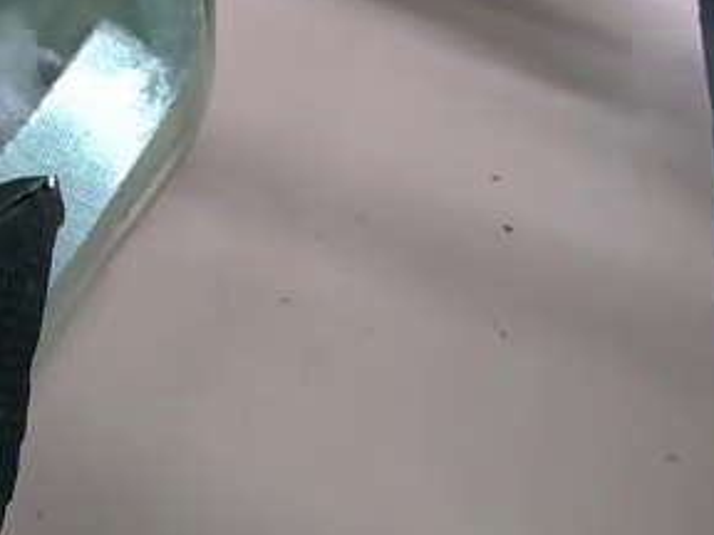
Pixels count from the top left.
In this image, the depth of the spot at (296, 122) is roughly 12.1 inches.
From the viewpoint of this photo, the spot at (591, 447) is 9.4 inches away.
Of the spot at (487, 447) and the spot at (695, 303), nearest the camera position is the spot at (487, 447).
